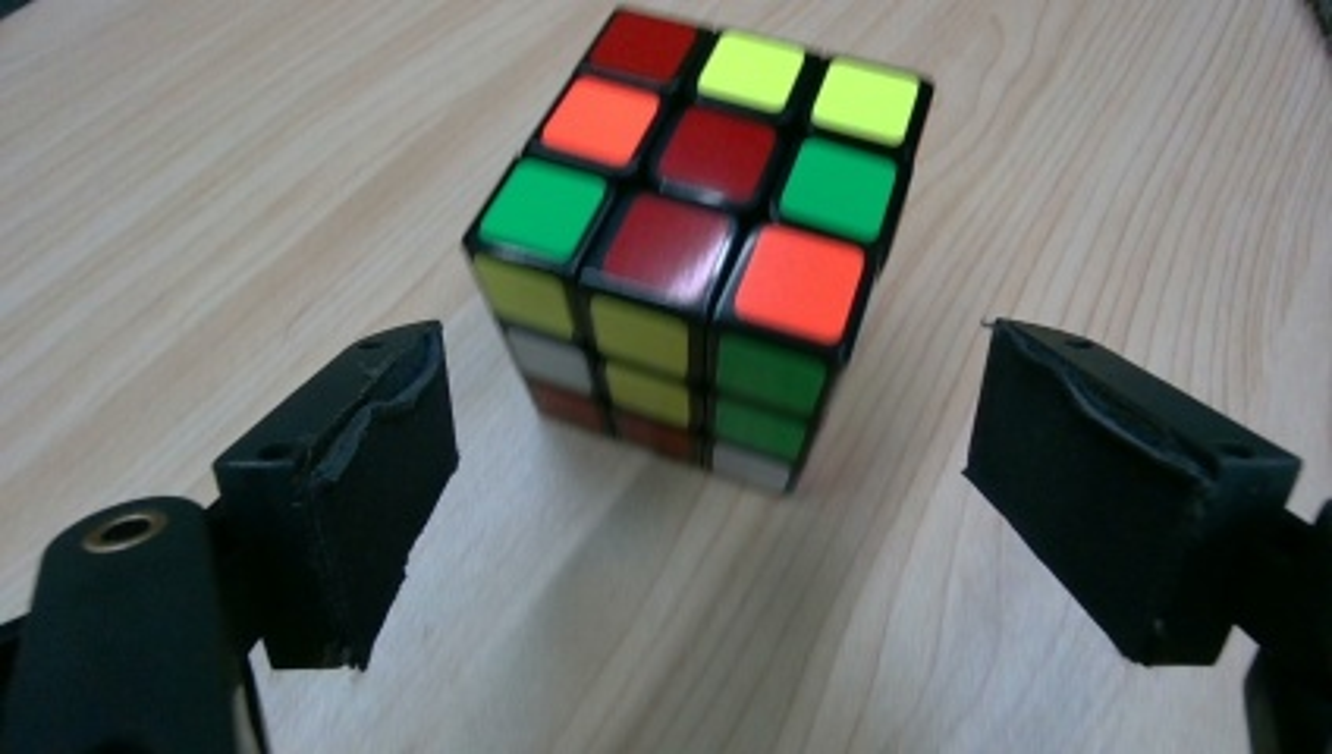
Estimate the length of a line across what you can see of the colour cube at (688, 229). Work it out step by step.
Real size ≈ 5.5 cm
Edge pixels: (508, 170), (869, 290)
Size in pixels = √((869 - 508)² + (290 - 170)²) = 380 px
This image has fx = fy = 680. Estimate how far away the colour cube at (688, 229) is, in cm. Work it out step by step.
Depth = focal length · real size / size in pixels = 680 · 5.5 / 380 = 9.8 cm
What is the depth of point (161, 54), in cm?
20.1
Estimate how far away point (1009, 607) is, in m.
0.126
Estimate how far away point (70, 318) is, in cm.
15.8
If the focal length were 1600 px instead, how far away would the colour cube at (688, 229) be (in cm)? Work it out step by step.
Depth = focal length · real size / size in pixels = 1600 · 5.5 / 380 = 23.2 cm
